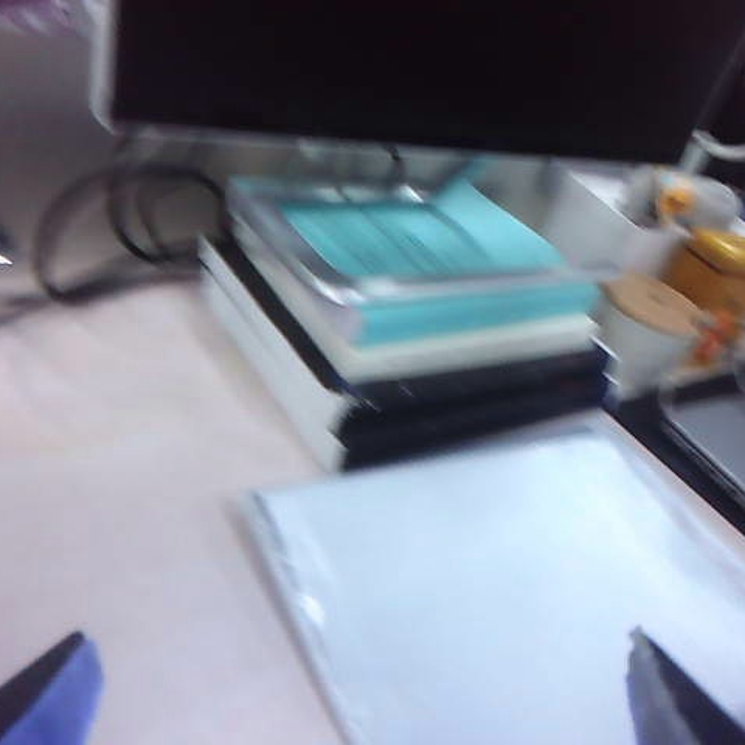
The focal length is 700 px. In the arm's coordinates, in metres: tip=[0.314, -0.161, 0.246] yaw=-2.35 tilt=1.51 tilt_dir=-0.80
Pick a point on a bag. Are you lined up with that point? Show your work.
Bag: at (520, 590)
Spot straight below the gripper: below the picture
Gap right in the picture ≈ 0.131 m
Gap up in the picture ≈ 0.230 m
Picture right, in the arm's axes = (cos(yaw), sin(yaw)) = (cos(-2.35), sin(-2.35)) = (-0.703, -0.711)
Picture up, in the arm's axes = (-sin(yaw), cos(yaw)) = (0.711, -0.703)
Move = gap right * picture right + gap up * picture up = 0.131 * (-0.703, -0.711) + 0.230 * (0.711, -0.703) = (0.071, -0.255) m
Target = tip + move = (0.314, -0.161) + (0.071, -0.255) = (0.385, -0.416) m
Length of the move = sqrt(0.071^2 + (-0.255)^2) = 0.265 m
Lined up (within 0.02 m)? 0.265 >= 0.02, so no
